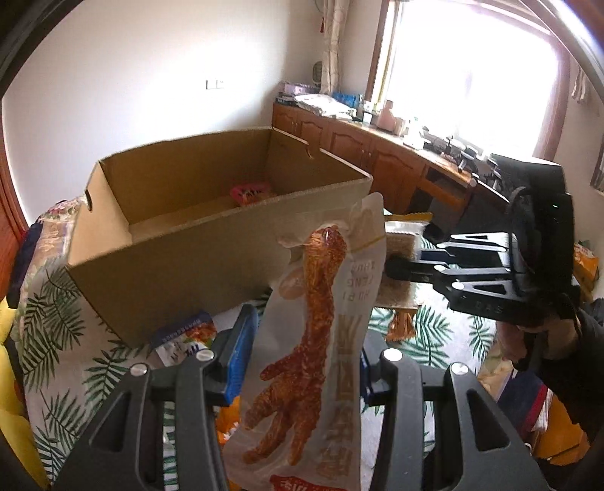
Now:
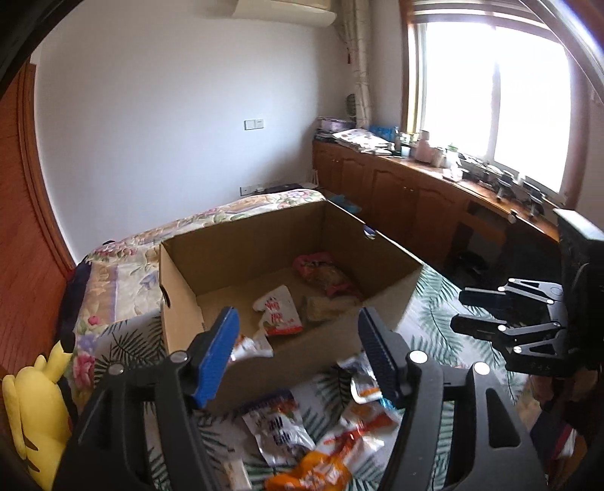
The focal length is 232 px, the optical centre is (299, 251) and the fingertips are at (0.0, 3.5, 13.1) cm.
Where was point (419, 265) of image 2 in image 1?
[363, 177]
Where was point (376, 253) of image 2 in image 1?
[318, 170]
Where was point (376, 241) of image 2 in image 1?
[319, 159]
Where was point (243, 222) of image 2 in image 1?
[183, 142]
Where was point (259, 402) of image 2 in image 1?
[175, 328]
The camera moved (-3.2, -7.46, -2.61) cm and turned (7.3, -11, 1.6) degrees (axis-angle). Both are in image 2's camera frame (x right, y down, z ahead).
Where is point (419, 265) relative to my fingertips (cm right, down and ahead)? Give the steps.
Match in image 1: (363, 177)
Lens distortion: too large to triangulate
Depth by eye ≈ 26.9 cm
Right of the camera ≈ 15.4 cm
Down from the camera ≈ 1.8 cm
Offset = (right, down, depth) − fingertips = (15.4, 1.8, 26.9) − (0.0, 3.5, 13.1) = (15.4, -1.7, 13.8) cm
Between the fingers? no
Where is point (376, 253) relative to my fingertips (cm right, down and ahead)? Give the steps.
Match in image 1: (318, 170)
Lens distortion: small
Corrected for the turn = (318, 170) rotated by (-7.3, 11, -1.6) degrees = (361, 199)
Parallax in y = 199 − 253 = -54 px
Pixels from centre = 199 − 251 = -52 px
Depth = (focal length × move down − pixels from centre × move ahead) ÷ parallax = (232 × (-7.46) − (-52) × (-2.61)) ÷ (-54) = (-1730.72 − 135.72) ÷ (-54) = -1866.44 ÷ (-54) = 34.6 cm
Right of the camera ≈ 11.9 cm
Down from the camera ≈ 0.3 cm
Offset = (right, down, depth) − fingertips = (11.9, 0.3, 34.6) − (0.0, 3.5, 13.1) = (11.9, -3.2, 21.5) cm
Between the fingers? no
